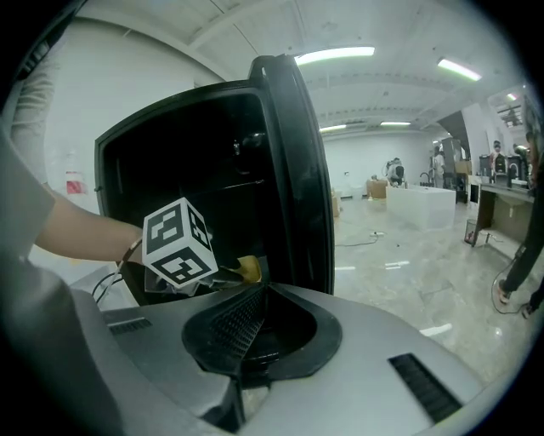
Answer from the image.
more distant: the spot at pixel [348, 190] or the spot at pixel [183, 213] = spot at pixel [348, 190]
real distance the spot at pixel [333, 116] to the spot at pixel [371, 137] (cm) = 179
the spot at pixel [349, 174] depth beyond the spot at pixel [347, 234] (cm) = 229
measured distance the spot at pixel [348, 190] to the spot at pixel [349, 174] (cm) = 59
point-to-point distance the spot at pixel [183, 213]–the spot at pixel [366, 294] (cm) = 120
